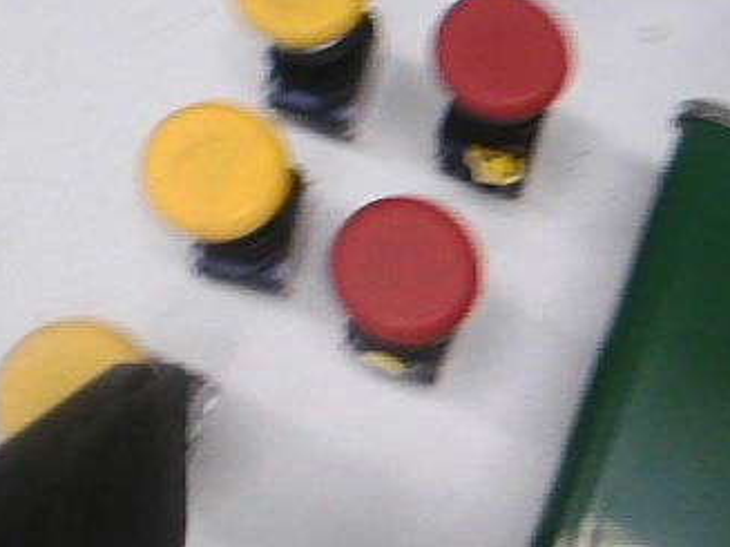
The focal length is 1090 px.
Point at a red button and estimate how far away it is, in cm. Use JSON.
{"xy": [402, 255], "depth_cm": 27.1}
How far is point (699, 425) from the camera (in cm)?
26.5
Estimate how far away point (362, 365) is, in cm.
33.5
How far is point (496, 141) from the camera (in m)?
0.316
